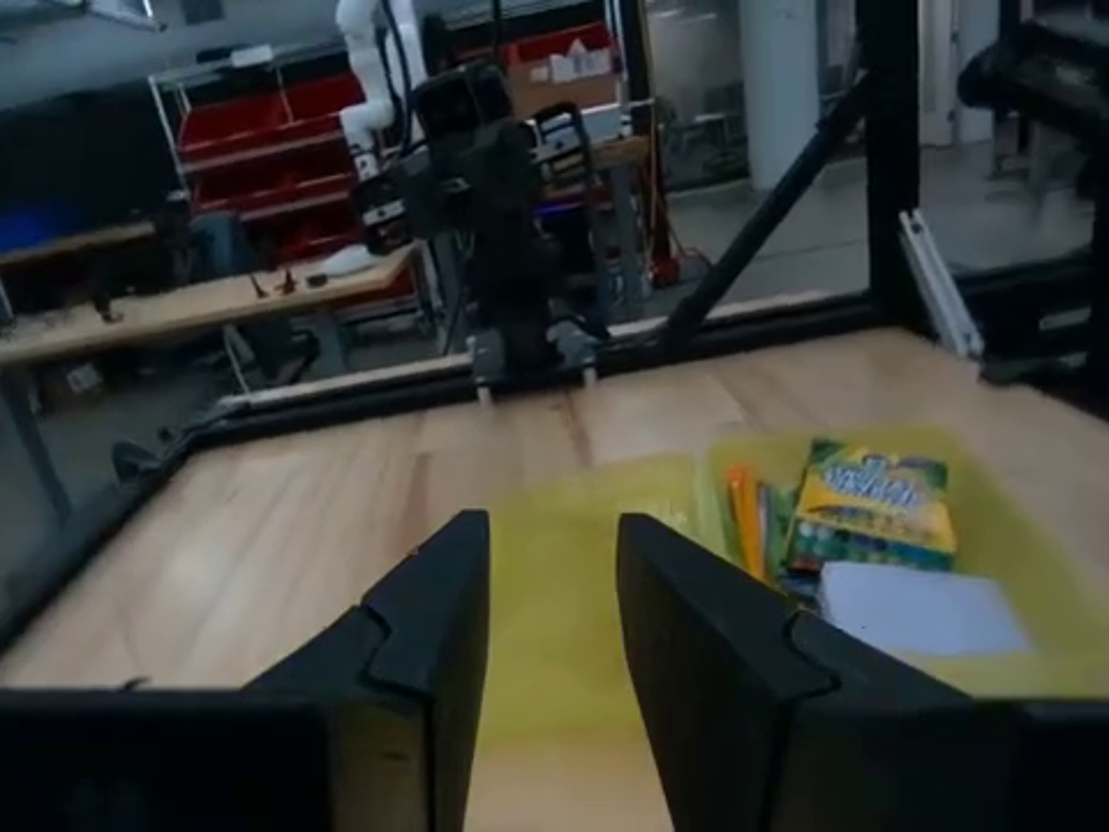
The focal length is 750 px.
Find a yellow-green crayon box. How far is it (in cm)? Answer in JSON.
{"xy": [874, 495], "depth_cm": 39.1}
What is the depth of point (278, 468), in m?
0.70
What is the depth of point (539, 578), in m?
0.44
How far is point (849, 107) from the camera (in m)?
0.67
